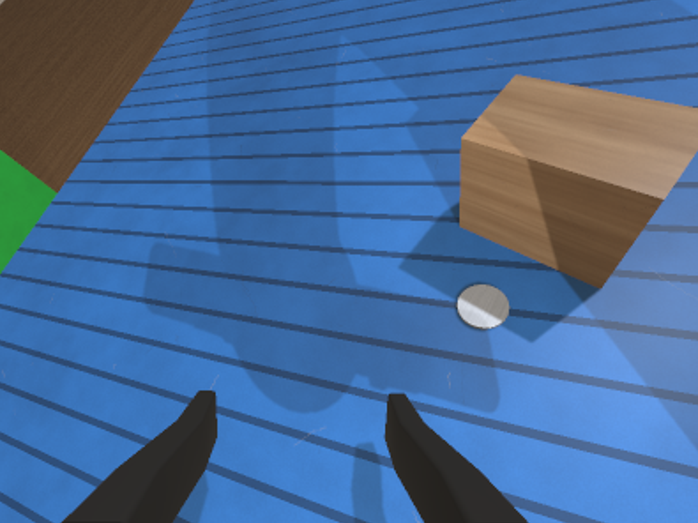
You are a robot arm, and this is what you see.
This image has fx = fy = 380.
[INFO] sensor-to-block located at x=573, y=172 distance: 0.140 m
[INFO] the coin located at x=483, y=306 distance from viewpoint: 0.182 m
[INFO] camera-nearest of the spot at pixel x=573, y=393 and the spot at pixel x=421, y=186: the spot at pixel x=573, y=393
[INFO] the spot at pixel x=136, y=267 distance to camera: 0.254 m
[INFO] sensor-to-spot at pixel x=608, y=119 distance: 0.148 m
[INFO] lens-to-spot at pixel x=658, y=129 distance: 0.141 m
